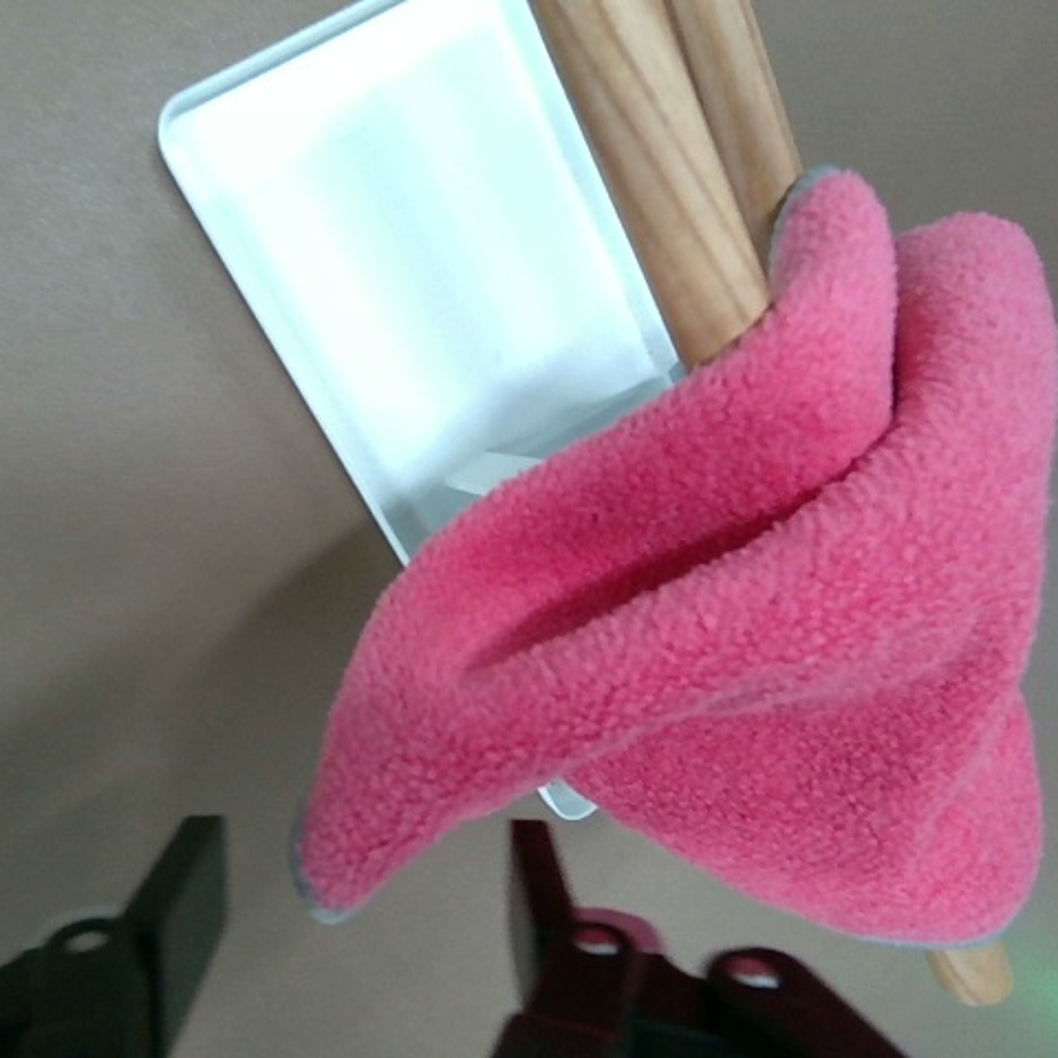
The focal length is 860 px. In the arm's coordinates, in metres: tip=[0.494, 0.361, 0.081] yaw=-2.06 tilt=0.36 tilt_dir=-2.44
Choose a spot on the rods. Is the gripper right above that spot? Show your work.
Rods: pixel (655, 157)
Spot straight below the gripper: (287, 701)
Error right in the picture: about 0.031 m
Error up in the picture: about 0.120 m
Picture right, in the arm's axes = (cos(yaw), sin(yaw)) = (cos(-2.06), sin(-2.06)) = (-0.470, -0.883)
Picture up, in the arm's axes = (-sin(yaw), cos(yaw)) = (0.883, -0.470)
Move = error right * picture right + error up * picture up = 0.031 * (-0.470, -0.883) + 0.120 * (0.883, -0.470) = (0.091, -0.084) m
Target = tip + move = (0.494, 0.361) + (0.091, -0.084) = (0.585, 0.277) m
Distance to move = sqrt(0.091^2 + (-0.084)^2) = 0.124 m
Lined up (within 0.02 m)? 0.124 >= 0.02, so no
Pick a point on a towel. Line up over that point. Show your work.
Towel: pixel (770, 618)
Spot straight below the gripper: (287, 701)
Error right in the picture: about 0.041 m
Error up in the picture: about 0.061 m
Picture right, in the arm's axes = (cos(yaw), sin(yaw)) = (cos(-2.06), sin(-2.06)) = (-0.470, -0.883)
Picture up, in the arm's axes = (-sin(yaw), cos(yaw)) = (0.883, -0.470)
Move = error right * picture right + error up * picture up = 0.041 * (-0.470, -0.883) + 0.061 * (0.883, -0.470) = (0.035, -0.065) m
Target = tip + move = (0.494, 0.361) + (0.035, -0.065) = (0.529, 0.296) m
Distance to move = sqrt(0.035^2 + (-0.065)^2) = 0.074 m
Lined up to begin with (within 0.02 m)? 0.074 >= 0.02, so no
